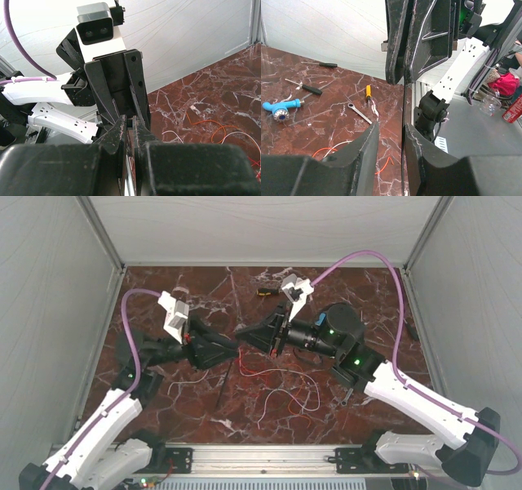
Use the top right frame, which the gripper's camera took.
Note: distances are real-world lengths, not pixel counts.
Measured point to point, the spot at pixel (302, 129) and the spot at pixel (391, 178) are 0.284 metres apart.
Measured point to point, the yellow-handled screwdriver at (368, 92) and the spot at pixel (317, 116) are 0.210 metres apart.
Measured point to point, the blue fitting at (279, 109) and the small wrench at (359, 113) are 0.232 metres apart.
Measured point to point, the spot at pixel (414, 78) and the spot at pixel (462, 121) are 0.674 metres apart.
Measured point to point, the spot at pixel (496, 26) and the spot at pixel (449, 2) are 0.384 metres apart.
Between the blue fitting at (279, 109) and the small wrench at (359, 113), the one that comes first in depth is the blue fitting.
